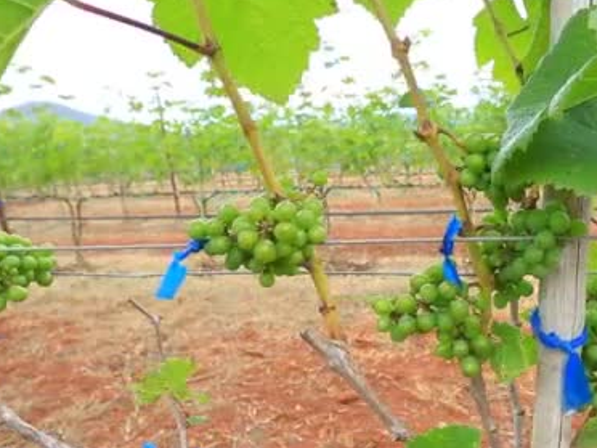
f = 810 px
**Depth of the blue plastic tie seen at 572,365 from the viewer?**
approx. 27.5 in

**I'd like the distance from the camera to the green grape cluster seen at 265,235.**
approx. 24.4 in

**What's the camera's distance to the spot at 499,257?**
approx. 27.1 in

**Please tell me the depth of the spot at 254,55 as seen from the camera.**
approx. 27.1 in

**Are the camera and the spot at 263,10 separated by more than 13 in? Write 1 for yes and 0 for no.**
1

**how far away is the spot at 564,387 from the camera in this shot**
approx. 27.9 in

